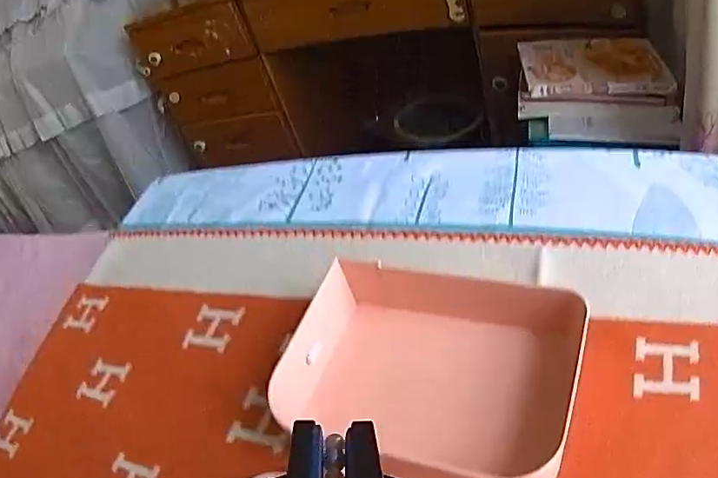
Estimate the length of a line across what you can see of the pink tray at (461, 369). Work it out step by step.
Physical size ~ 18.3 cm
Opposite edges: (286, 348), (571, 405)
Size in the image = sqrt((571 - 286)**2 + (405 - 348)**2) = 291 px
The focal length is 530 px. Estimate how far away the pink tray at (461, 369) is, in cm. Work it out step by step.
Distance = focal length * physical size / size in the image = 530 * 18.3 / 291 = 33.3 cm
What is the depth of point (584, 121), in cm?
72.5
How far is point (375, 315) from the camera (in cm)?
39.3
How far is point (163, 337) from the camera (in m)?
0.454
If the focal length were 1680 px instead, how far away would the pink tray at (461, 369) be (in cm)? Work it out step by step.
Distance = focal length * physical size / size in the image = 1680 * 18.3 / 291 = 105.6 cm
